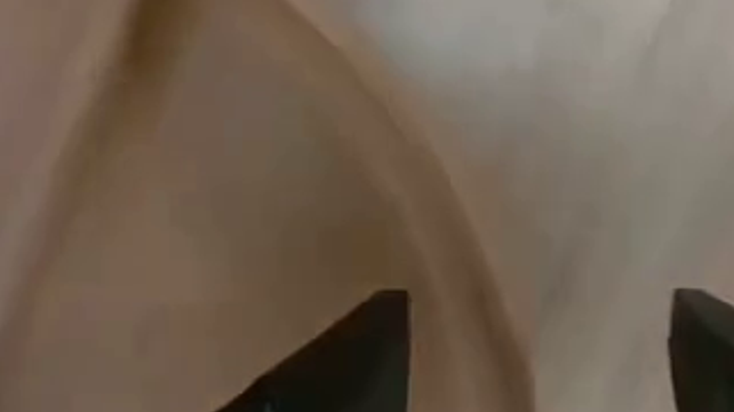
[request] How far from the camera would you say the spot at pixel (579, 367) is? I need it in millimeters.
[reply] 117 millimeters
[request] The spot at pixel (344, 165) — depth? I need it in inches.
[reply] 4.5 inches
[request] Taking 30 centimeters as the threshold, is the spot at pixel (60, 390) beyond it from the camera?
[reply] no
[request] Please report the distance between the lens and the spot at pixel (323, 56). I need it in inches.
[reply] 4.7 inches
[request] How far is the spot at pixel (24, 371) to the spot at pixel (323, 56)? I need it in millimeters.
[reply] 65 millimeters
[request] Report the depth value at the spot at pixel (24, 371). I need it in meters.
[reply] 0.121 meters
